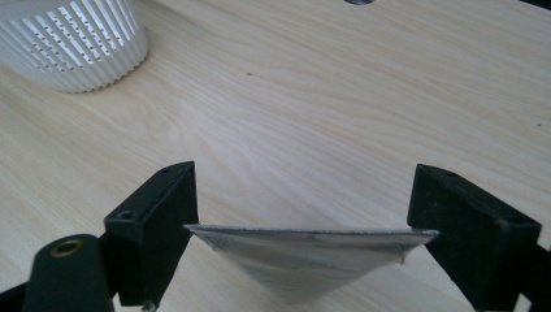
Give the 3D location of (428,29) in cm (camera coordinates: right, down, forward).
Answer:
(16.7, -13.8, 30.7)

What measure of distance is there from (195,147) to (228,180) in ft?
0.140

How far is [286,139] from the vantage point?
0.246m

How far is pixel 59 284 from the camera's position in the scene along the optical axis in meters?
0.052

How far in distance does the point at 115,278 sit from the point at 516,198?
0.900ft

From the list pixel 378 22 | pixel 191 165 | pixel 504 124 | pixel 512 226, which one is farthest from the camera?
pixel 378 22

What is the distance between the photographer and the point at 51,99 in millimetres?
267

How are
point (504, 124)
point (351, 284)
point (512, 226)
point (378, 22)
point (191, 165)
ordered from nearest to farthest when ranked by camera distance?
point (512, 226) → point (191, 165) → point (351, 284) → point (504, 124) → point (378, 22)

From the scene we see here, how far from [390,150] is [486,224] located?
0.180m

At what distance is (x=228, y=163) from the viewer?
0.236m

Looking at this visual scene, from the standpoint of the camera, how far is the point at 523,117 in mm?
254

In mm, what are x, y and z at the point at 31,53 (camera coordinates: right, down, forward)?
(-190, -80, 219)

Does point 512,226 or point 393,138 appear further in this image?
point 393,138

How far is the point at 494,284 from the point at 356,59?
25.8 cm

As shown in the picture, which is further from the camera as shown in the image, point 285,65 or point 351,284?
point 285,65

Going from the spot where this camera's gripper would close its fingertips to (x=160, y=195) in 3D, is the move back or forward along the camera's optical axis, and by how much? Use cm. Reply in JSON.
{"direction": "back", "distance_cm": 3.6}

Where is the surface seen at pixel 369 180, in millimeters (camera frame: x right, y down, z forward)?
(76, 20, 228)

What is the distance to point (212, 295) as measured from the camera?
0.629 ft

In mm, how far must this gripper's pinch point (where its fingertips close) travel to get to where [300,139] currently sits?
135

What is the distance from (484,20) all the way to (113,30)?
38.0 centimetres

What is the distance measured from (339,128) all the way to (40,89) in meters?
0.289

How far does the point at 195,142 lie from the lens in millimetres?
245

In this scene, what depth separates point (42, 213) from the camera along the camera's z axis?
8.58 inches

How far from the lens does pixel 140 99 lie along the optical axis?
10.49 inches

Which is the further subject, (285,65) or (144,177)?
(285,65)

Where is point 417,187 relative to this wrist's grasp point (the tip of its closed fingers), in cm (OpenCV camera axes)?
(4.0, 0.4, -1.6)

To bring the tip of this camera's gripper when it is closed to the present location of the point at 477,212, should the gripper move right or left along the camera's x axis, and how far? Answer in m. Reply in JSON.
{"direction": "right", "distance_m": 0.042}
